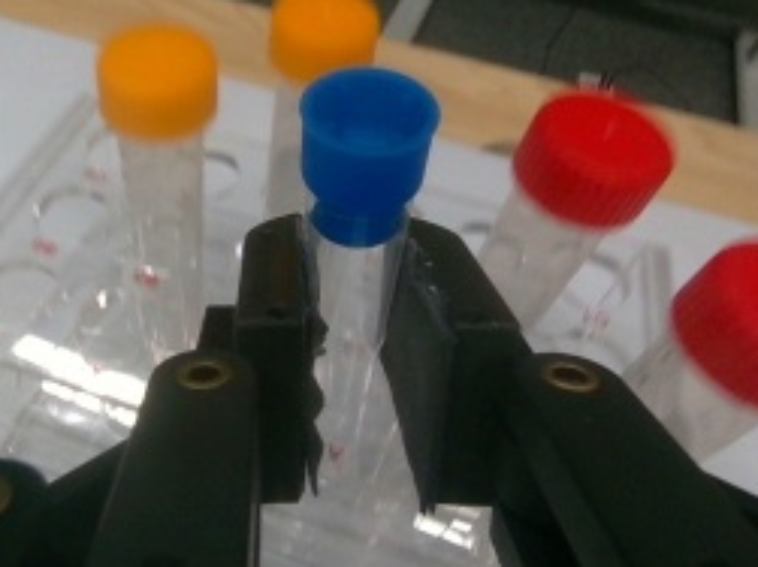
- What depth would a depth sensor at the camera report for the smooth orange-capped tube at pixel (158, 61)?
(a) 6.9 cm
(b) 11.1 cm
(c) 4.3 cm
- b
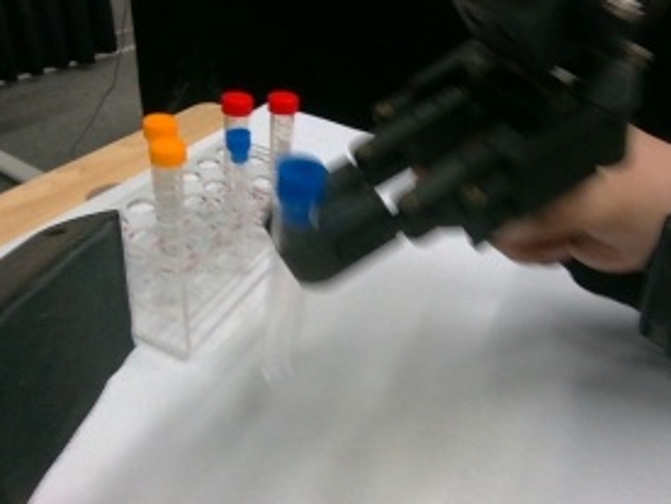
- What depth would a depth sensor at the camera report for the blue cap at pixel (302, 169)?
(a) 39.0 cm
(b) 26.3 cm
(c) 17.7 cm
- c
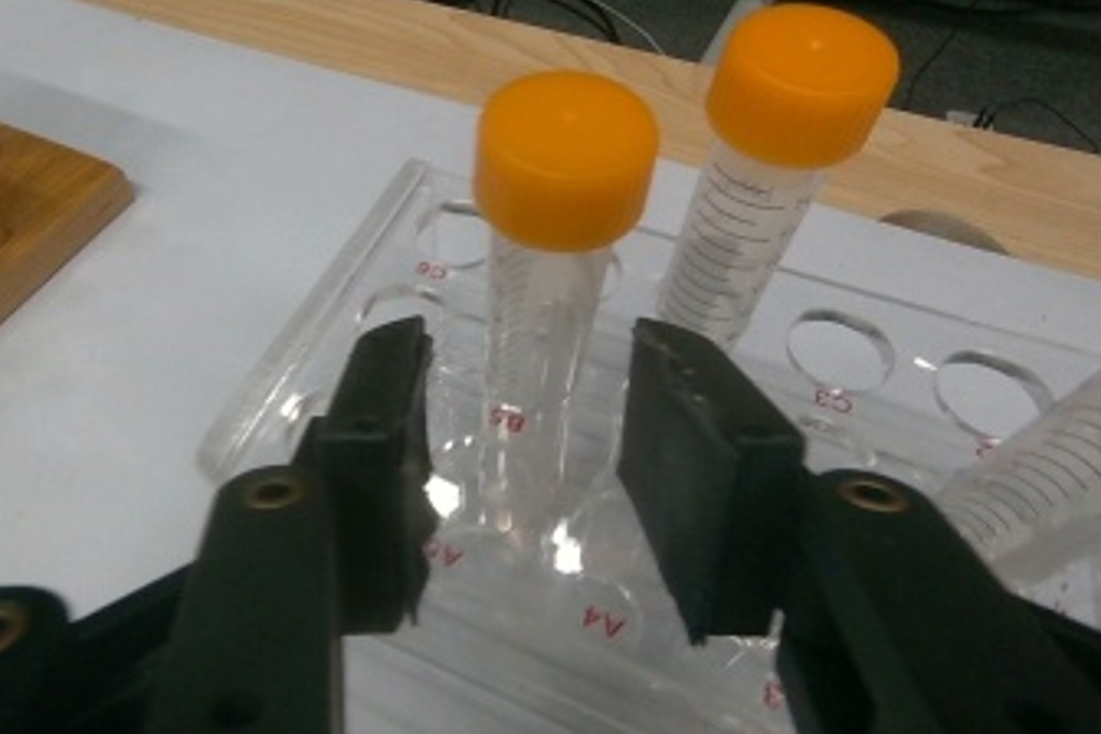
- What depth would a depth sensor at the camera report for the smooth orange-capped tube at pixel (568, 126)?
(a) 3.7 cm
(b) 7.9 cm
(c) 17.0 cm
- b
